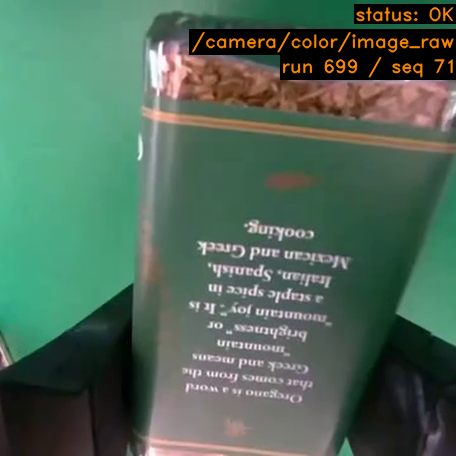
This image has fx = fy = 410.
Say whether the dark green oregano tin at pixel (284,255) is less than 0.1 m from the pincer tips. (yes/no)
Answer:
yes
